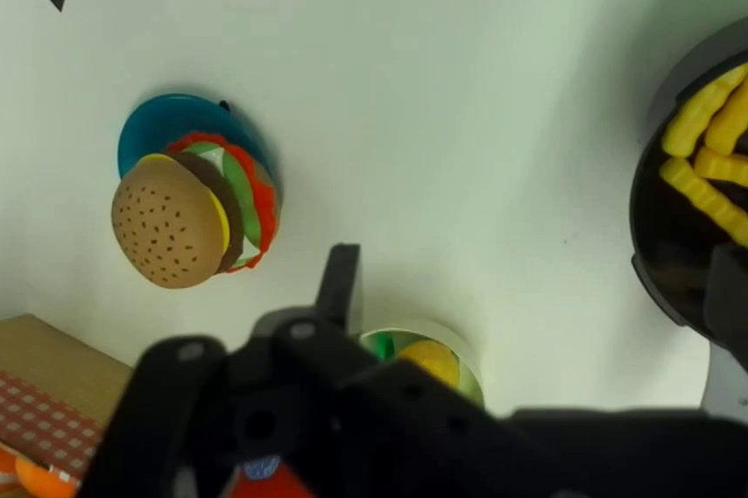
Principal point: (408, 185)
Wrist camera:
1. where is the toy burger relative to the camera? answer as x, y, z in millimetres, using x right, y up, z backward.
-97, -7, -296
